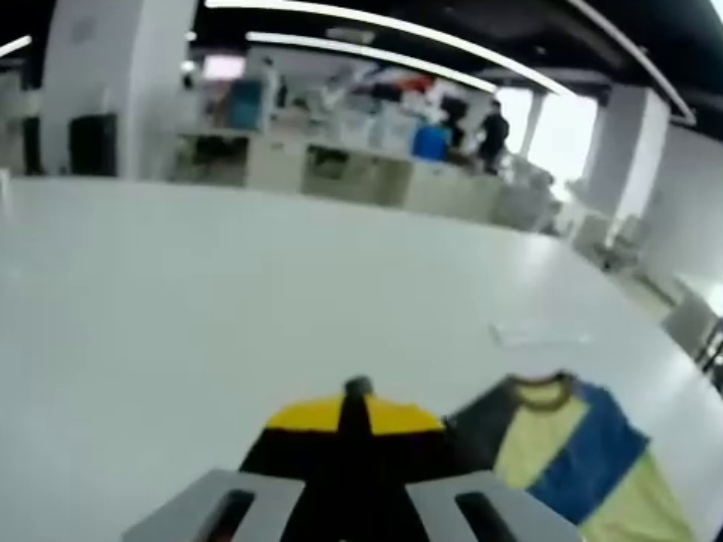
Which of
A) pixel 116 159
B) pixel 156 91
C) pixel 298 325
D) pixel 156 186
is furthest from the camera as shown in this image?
pixel 156 91

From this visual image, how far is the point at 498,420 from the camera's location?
349mm

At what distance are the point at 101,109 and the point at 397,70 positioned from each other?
513.9cm

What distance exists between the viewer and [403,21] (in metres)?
3.652

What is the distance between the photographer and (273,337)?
41.1cm

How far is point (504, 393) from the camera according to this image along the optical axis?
388mm

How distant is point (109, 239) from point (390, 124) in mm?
2102

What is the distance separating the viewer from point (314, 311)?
1.561 ft

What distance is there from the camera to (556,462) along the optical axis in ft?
0.957

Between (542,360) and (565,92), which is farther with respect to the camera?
(565,92)

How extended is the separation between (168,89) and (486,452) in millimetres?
3147

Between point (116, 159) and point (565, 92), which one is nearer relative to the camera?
point (116, 159)

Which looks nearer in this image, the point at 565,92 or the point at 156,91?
the point at 156,91

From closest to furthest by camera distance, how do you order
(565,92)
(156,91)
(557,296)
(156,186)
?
(557,296) < (156,186) < (156,91) < (565,92)

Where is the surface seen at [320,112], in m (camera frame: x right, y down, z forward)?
(-0.644, -2.555, 4.713)

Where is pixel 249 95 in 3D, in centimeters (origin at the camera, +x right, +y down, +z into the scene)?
(-74.5, -117.6, 183.6)

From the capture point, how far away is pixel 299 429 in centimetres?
8.6

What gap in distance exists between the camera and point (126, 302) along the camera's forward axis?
38.0cm

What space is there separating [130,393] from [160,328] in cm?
11.4

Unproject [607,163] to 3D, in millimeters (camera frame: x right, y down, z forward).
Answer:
(3468, -1456, 3329)

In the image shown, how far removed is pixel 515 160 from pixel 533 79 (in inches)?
129.85

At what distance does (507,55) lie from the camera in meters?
3.890

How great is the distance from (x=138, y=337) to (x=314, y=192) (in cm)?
345.7
